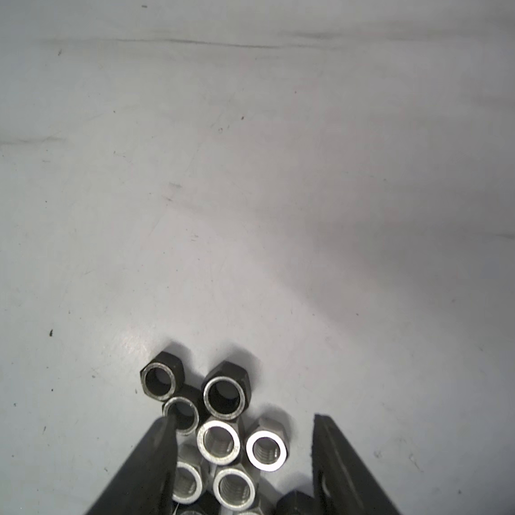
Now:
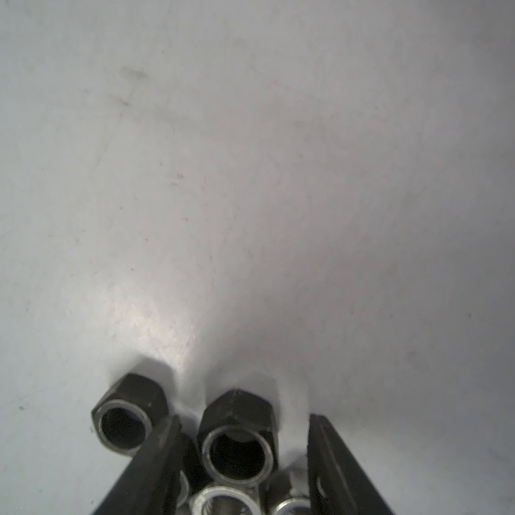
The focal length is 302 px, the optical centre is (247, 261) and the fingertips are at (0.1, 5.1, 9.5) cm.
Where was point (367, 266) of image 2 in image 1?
[298, 285]
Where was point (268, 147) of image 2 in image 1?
[242, 222]
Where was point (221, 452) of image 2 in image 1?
[215, 396]
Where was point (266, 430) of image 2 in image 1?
[241, 380]
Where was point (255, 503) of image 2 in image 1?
[235, 432]
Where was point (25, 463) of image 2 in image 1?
[91, 416]
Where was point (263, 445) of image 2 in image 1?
[239, 390]
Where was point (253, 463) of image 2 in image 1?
[234, 402]
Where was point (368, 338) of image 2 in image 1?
[302, 328]
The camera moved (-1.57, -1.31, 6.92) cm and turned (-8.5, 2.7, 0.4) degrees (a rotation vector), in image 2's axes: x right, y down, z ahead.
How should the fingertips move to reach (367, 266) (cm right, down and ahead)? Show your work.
In image 1: (298, 285)
Lens distortion: small
With the camera's turn undone = (298, 285) rotated by (8.5, -2.7, -0.4) degrees = (283, 240)
Disparity in x = 283 − 367 = -84 px
Pixels from centre = 283 − 247 = 36 px
Depth = (focal length × move right − pixels from centre × move ahead) ÷ disparity = (302 × (-1.57) − 36 × 6.92) ÷ (-84) = (-474.14 − 249.12) ÷ (-84) = -723.26 ÷ (-84) = 8.6 cm
Right of the camera = (x − centre x) × depth ÷ focal length = (367 − 247) × 8.6 ÷ 302 = 3.4 cm
Down from the camera = (y − centre y) × depth ÷ focal length = (266 − 261) × 8.6 ÷ 302 = 0.1 cm
From the fingertips = (right, down, depth) − fingertips = (3.4, 0.1, 8.6) − (0.1, 5.1, 9.5) = (3.3, -5.0, -0.9) cm
If I closed now, would that point be between the fingertips? no
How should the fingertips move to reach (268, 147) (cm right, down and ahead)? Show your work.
In image 1: (242, 222)
Lens distortion: small
With the camera's turn undone = (242, 222) rotated by (8.5, -2.7, -0.4) degrees = (227, 175)
Disparity in x = 227 − 268 = -41 px
Pixels from centre = 227 − 247 = -20 px
Depth = (focal length × move right − pixels from centre × move ahead) ÷ disparity = (302 × (-1.57) − (-20) × 6.92) ÷ (-41) = (-474.14 − (-138.4)) ÷ (-41) = -335.74 ÷ (-41) = 8.2 cm
Right of the camera ≈ 0.6 cm
Down from the camera ≈ -2.9 cm
From the fingertips = (right, down, depth) − fingertips = (0.6, -2.9, 8.2) − (0.1, 5.1, 9.5) = (0.5, -8.0, -1.3) cm
If I closed now, would that point be between the fingertips? no
